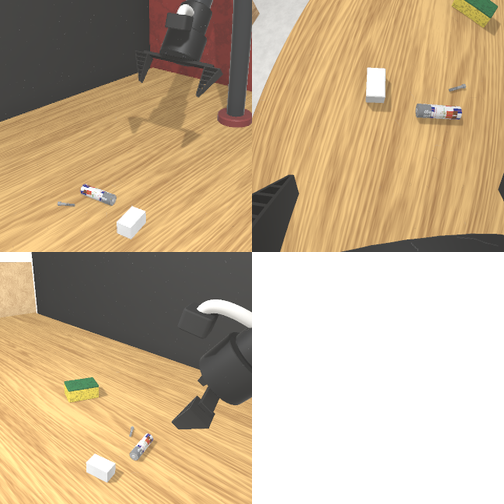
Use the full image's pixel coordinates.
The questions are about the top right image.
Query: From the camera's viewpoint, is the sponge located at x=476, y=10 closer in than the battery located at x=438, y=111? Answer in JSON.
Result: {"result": false}
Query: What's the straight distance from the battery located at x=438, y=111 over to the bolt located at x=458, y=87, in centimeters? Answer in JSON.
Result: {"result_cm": 6.8}
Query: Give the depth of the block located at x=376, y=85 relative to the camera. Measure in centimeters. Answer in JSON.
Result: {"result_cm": 30.1}
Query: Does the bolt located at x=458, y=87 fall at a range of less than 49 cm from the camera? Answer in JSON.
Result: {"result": true}
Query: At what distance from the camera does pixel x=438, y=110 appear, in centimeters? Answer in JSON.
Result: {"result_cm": 30.5}
